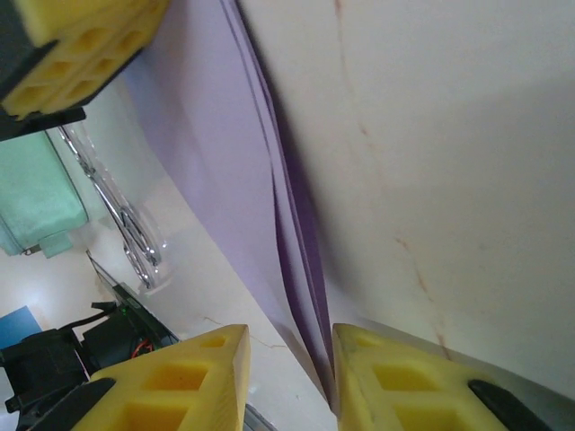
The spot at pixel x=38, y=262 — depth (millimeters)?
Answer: 631 mm
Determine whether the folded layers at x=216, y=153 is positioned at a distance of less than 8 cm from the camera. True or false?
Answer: False
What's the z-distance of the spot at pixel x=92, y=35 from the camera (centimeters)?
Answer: 8.6 cm
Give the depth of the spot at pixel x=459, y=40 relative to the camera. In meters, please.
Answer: 0.050 m
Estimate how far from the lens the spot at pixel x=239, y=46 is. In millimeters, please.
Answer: 83 mm
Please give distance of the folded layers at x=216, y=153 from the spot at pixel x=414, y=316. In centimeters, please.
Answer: 7.4 cm
